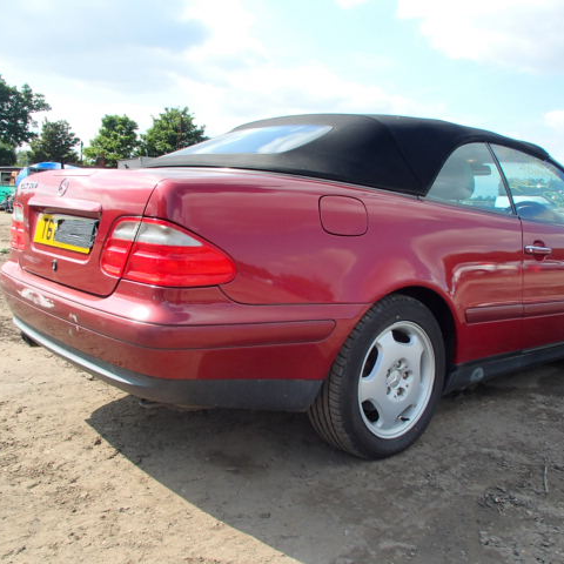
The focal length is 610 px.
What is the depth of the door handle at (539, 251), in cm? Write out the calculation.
Opposite edges: (524, 248), (552, 252)
True span ~ 12.8 cm
Apparent span = sqrt((552 - 524)**2 + (252 - 248)**2) = 28 px
Distance from the camera = focal length * true span / apparent span = 610 * 12.8 / 28 = 278.9 cm
